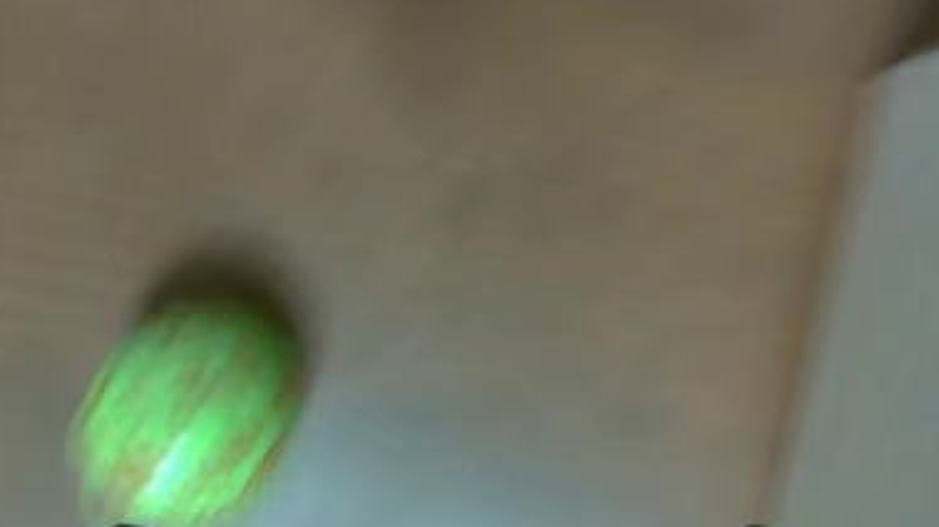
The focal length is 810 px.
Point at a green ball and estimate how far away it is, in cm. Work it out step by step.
Location: (187, 416)
Opposite edges: (97, 375), (275, 464)
Size in pixels = sqrt((275 - 97)^2 + (464 - 375)^2) = 199 px
Actual size: about 5.8 cm
Depth = focal length * actual size / size in pixels = 810 * 5.8 / 199 = 23.6 cm
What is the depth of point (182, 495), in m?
0.23
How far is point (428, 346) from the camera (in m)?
0.30
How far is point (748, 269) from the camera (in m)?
0.30
